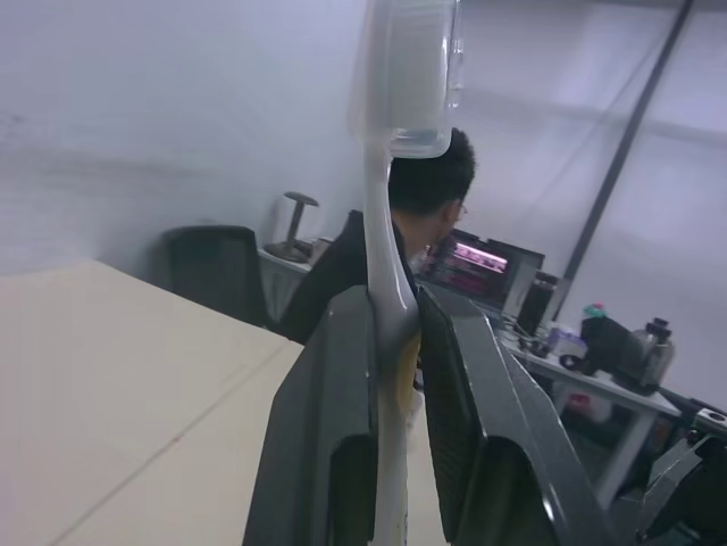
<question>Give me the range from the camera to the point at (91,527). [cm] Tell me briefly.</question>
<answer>Its depth is about 32.3 centimetres.</answer>
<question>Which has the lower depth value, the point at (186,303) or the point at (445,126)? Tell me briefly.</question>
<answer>The point at (445,126), it seems.</answer>
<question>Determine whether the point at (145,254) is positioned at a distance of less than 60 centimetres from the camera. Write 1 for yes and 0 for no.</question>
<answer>0</answer>
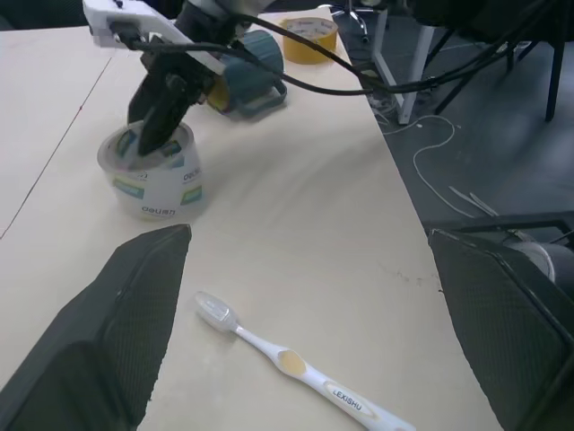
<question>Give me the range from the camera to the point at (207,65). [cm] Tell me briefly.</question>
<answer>Its depth is about 28.8 centimetres.</answer>
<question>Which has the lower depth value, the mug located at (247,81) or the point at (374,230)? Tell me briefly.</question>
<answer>The point at (374,230), it seems.</answer>
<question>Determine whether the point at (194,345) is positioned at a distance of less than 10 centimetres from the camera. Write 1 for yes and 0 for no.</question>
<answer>0</answer>
